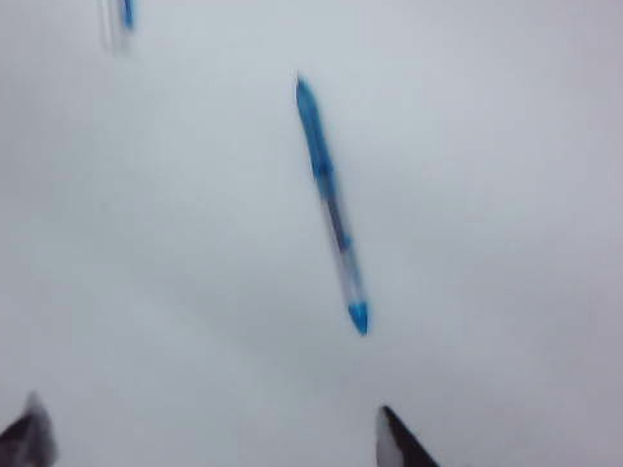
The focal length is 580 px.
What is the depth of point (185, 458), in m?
0.337
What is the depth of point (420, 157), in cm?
30.5
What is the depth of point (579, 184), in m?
0.295
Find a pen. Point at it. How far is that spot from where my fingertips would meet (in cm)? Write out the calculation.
Where the fingertips would meet: at (210, 417), depth ≈ 9.6 cm
Pen: at (306, 107), depth ≈ 31.1 cm
Forward = object depth - fingertip depth = 31.1 - 9.6 = 21.5 cm
Right of the fingertips ≈ 3.1 cm
Down from the fingertips ≈ -8.1 cm
Total distance = √(forward² + right² + down²) = √(21.5² + 3.1² + (-8.1)²) = 23.2 cm
